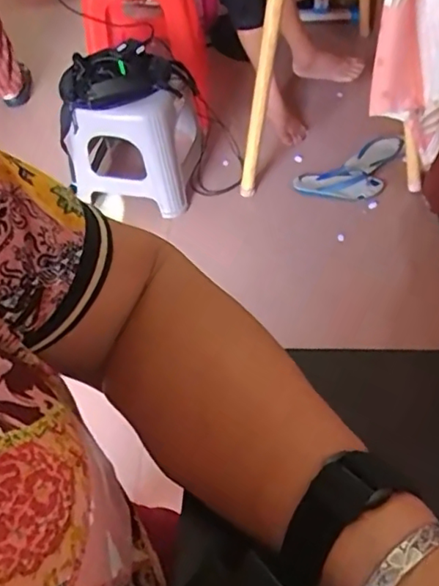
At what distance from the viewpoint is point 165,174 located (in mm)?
1450

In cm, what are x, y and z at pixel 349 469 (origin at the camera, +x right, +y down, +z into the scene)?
(5.2, 7.0, 23.5)

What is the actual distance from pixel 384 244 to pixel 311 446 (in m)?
1.31

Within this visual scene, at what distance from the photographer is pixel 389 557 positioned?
20.9cm

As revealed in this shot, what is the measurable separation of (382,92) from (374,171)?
35.1 centimetres

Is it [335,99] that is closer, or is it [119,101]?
[119,101]

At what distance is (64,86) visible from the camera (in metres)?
1.37

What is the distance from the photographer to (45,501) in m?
0.23

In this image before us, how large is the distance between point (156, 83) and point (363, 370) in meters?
1.09

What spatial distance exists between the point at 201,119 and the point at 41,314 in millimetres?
1455

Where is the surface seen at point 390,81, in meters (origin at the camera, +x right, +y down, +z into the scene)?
(0.377, -0.463, 1.223)

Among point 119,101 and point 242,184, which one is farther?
point 242,184

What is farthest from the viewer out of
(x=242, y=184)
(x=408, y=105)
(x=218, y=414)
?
(x=242, y=184)

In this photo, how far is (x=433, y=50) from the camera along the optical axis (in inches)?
43.82

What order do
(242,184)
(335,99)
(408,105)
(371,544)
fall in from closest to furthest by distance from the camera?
(371,544)
(408,105)
(242,184)
(335,99)

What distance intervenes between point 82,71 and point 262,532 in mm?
1317

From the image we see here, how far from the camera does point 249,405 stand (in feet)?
0.87

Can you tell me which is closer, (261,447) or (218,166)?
(261,447)

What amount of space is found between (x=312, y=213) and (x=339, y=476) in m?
1.37

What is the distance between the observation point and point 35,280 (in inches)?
10.38

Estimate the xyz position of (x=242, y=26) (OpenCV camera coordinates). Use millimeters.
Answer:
(65, -746, 1570)

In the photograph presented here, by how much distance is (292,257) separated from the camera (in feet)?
5.12

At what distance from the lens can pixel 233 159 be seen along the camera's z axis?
65.29 inches
